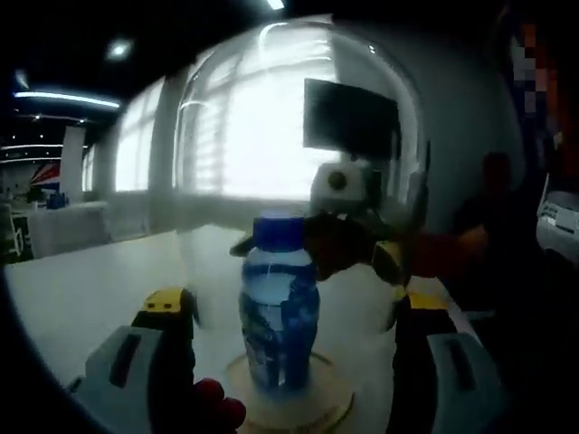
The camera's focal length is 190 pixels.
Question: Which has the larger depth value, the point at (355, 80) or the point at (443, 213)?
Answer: The point at (355, 80) is the farther one.

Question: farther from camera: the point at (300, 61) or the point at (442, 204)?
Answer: Farther: the point at (300, 61)

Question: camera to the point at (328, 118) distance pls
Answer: Close to 84.4 centimetres.

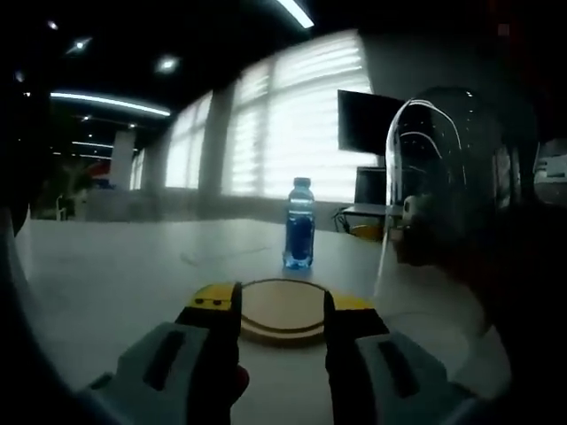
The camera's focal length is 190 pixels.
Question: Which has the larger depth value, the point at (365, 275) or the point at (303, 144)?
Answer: The point at (303, 144) is the farther one.

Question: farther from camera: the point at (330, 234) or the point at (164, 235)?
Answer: Farther: the point at (330, 234)

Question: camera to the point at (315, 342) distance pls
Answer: Close to 16.5 centimetres.

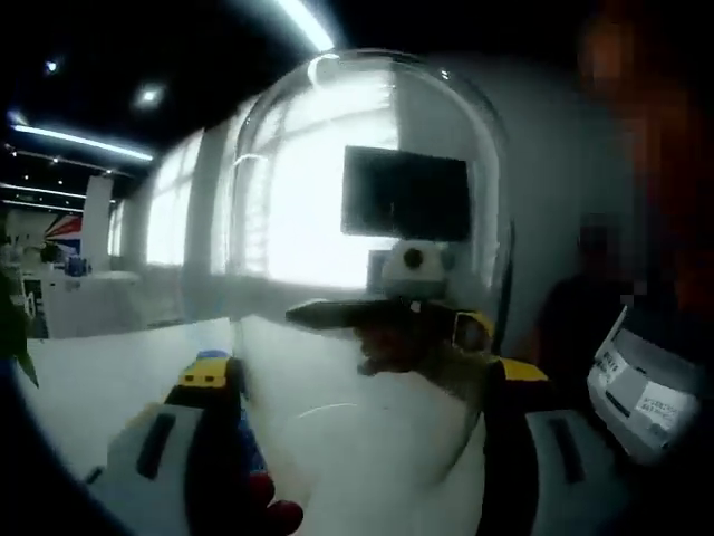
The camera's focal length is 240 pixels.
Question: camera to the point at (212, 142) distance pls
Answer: Close to 209.8 centimetres.

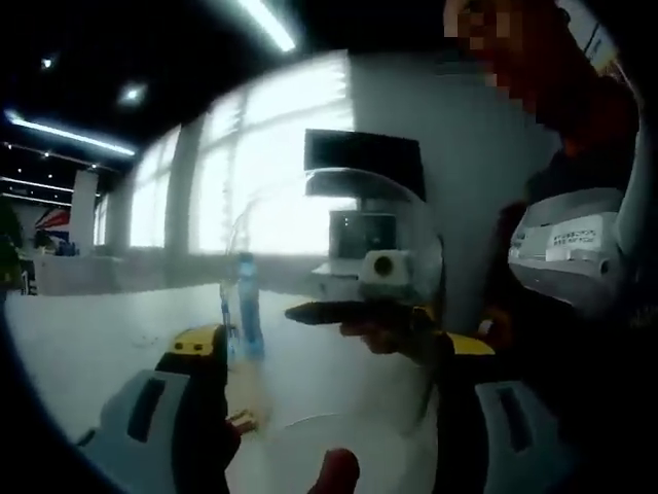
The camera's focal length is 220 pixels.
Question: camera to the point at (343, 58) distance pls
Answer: Close to 149.4 centimetres.

